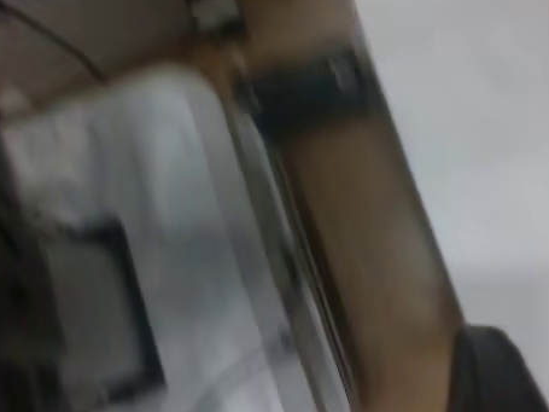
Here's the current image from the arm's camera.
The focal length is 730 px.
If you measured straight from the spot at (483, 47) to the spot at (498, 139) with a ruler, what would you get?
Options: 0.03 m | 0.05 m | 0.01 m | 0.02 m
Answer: 0.05 m
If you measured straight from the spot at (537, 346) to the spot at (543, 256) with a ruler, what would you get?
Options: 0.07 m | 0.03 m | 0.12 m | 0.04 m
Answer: 0.04 m
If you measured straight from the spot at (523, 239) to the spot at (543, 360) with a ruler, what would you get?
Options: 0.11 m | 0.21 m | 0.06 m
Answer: 0.06 m
